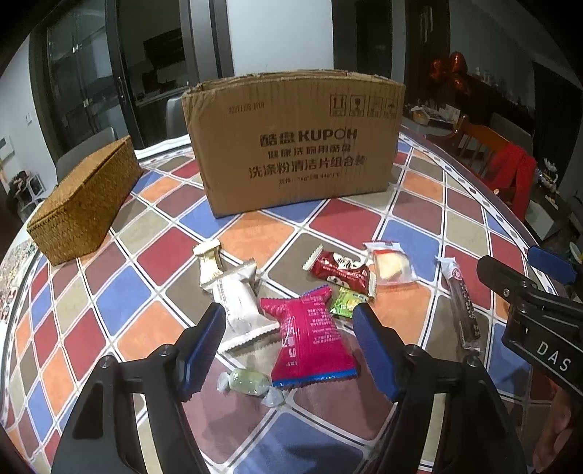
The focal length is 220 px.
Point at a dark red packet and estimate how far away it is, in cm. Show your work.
Position in the image: (332, 267)
Endpoints: (309, 257), (376, 285)
Size in the image = √((376 − 309)² + (285 − 257)²) = 73 px
Physical size ≈ 6.4 cm
Depth = focal length × physical size / size in the image = 220 × 6.4 / 73 = 19.3 cm
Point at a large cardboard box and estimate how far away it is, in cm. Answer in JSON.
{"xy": [274, 139], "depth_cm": 20.0}
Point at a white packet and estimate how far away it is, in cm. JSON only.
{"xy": [393, 269], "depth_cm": 18.7}
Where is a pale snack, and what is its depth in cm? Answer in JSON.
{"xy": [231, 290], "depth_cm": 16.2}
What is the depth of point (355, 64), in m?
2.409
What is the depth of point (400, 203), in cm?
26.7
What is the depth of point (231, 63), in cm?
91.9
